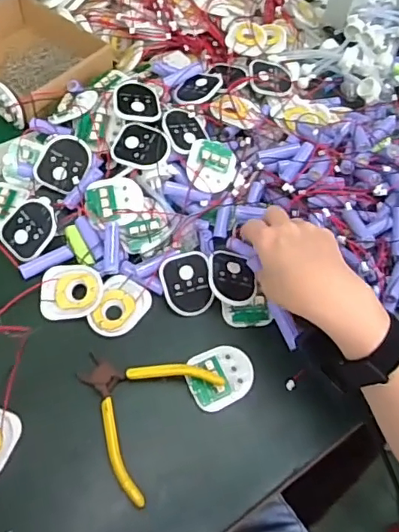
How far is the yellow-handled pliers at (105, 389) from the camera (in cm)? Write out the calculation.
Edges: (142, 366), (142, 508)
Real size parallel to the image plane ≈ 12.1 cm
Apparent size = 508 − 366 = 142 px
Focal length ≈ 520 px
Depth = focal length × real size / apparent size = 520 × 12.1 / 142 = 44.3 cm
